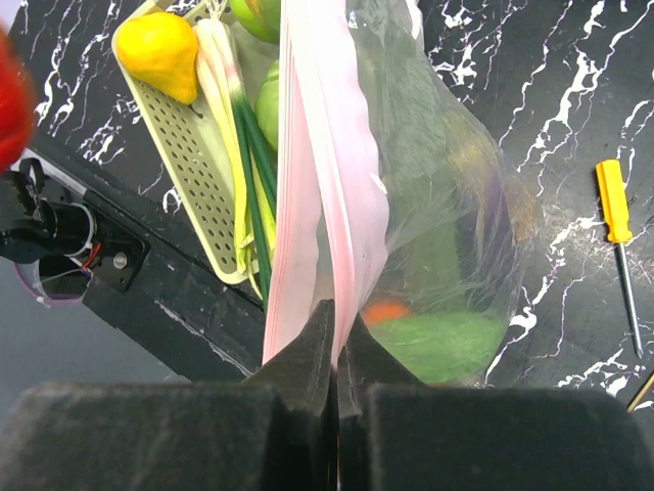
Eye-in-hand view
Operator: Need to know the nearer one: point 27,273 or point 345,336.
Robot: point 345,336
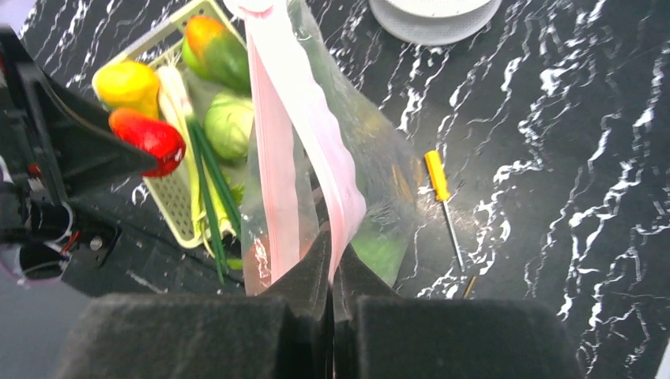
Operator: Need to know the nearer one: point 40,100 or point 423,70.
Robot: point 40,100
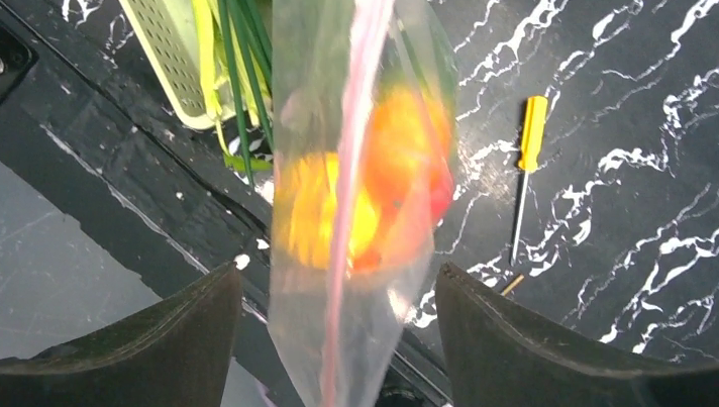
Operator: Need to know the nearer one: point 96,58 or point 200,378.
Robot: point 200,378
